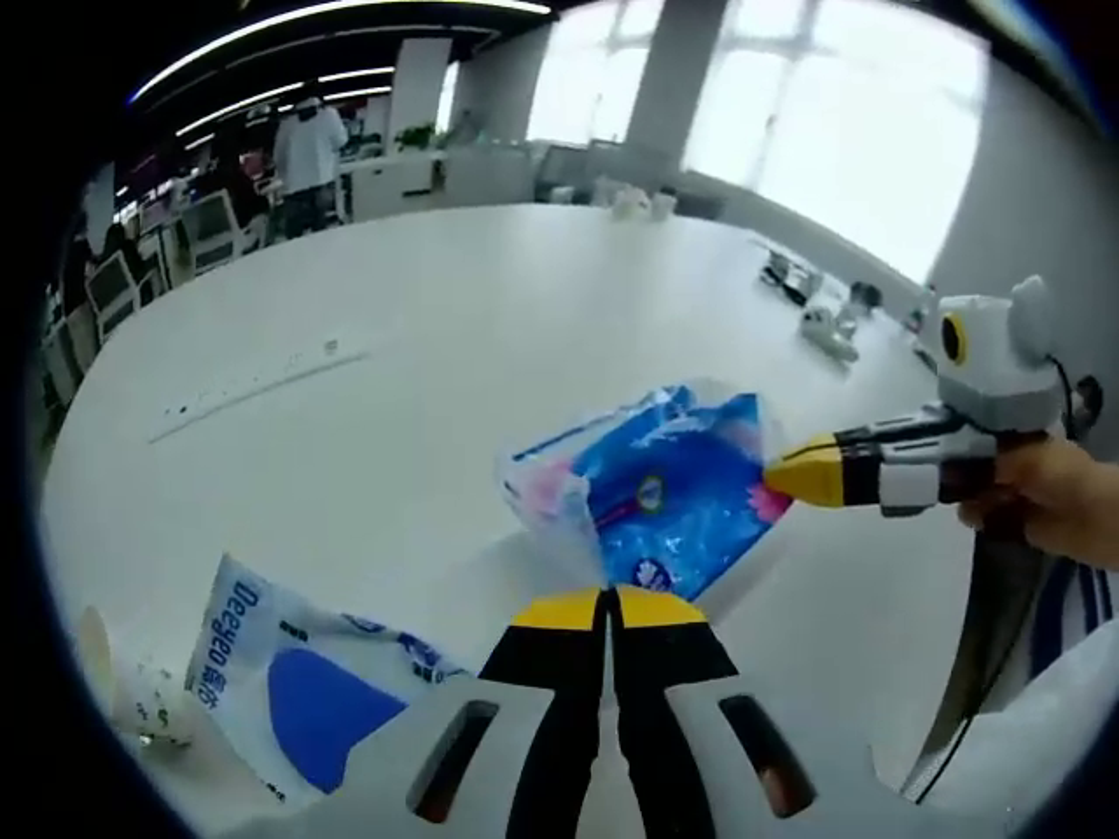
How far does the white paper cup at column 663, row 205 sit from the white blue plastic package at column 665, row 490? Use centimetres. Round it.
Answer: 109
